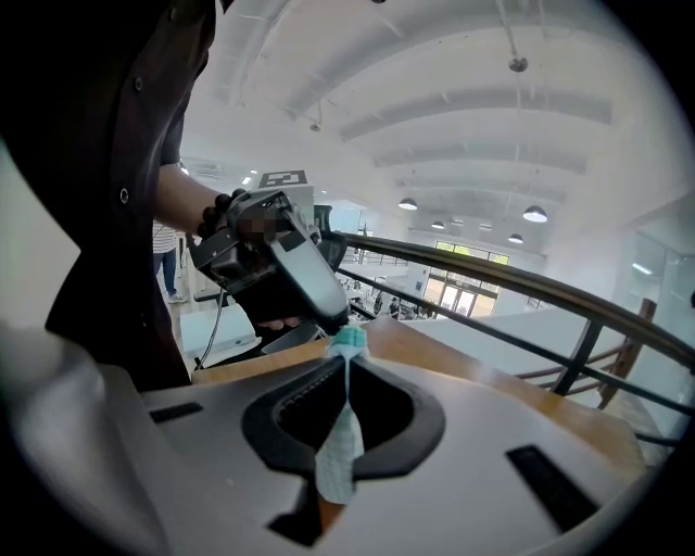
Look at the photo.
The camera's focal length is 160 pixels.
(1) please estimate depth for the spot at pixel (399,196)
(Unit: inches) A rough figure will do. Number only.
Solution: 226
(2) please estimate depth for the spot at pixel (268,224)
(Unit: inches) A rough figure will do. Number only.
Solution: 5
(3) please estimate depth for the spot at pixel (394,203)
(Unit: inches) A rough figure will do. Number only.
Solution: 234
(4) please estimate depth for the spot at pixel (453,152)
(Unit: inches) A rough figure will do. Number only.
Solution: 116
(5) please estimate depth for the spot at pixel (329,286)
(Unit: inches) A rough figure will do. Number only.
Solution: 5
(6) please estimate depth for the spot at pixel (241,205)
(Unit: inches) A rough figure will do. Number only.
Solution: 5
